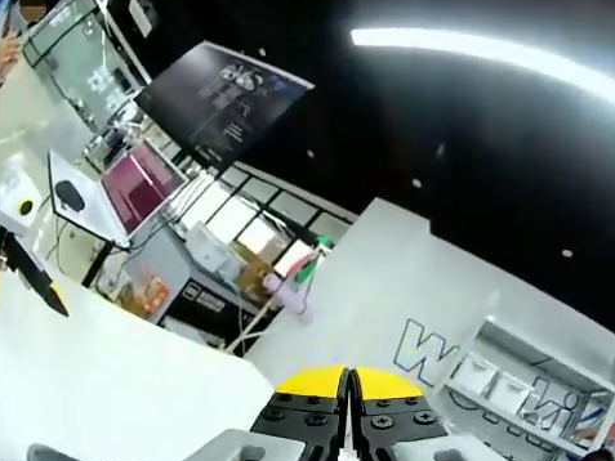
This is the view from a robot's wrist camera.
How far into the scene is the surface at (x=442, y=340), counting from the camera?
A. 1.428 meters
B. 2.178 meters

B

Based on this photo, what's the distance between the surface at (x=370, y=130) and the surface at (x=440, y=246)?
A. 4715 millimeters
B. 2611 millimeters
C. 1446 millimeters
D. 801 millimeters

C

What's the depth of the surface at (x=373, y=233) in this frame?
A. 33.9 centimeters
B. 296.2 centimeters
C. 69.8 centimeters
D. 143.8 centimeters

B

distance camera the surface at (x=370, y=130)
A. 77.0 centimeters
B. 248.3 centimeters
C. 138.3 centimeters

B

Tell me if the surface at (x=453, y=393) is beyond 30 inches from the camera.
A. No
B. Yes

B

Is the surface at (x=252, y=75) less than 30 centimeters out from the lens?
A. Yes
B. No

B

